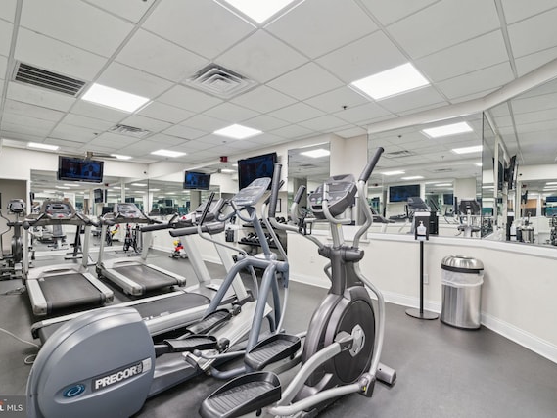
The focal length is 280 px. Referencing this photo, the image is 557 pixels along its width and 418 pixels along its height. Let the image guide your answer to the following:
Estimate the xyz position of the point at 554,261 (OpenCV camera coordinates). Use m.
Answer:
(2.48, 0.48, 2.58)

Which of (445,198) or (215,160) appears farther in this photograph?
(215,160)

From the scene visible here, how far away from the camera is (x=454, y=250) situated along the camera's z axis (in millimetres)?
3568

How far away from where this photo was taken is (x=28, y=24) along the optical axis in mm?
2204

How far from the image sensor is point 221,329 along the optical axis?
2521 millimetres

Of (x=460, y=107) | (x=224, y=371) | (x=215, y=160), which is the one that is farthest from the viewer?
(x=215, y=160)

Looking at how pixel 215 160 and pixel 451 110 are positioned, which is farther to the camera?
pixel 215 160

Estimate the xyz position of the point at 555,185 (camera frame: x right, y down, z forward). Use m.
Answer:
(2.88, -0.24, 2.99)

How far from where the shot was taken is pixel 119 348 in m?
1.50

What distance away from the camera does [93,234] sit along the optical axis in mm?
11574

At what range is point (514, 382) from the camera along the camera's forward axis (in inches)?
86.6

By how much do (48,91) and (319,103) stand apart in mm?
3450

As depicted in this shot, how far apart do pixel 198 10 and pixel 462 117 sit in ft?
11.7

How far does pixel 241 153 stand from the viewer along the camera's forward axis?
6831 millimetres

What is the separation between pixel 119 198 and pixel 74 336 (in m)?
9.98

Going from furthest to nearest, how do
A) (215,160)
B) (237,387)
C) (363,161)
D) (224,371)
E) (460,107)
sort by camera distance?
1. (215,160)
2. (363,161)
3. (460,107)
4. (224,371)
5. (237,387)

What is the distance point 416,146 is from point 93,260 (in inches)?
295

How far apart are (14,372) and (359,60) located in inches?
157

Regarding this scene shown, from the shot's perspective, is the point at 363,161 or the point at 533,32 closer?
the point at 533,32

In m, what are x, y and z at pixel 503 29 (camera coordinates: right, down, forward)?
(1.77, -1.41, 2.25)

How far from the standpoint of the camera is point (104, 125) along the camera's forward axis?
486 cm

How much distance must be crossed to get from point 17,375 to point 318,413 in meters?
2.31

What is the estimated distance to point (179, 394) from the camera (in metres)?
1.97
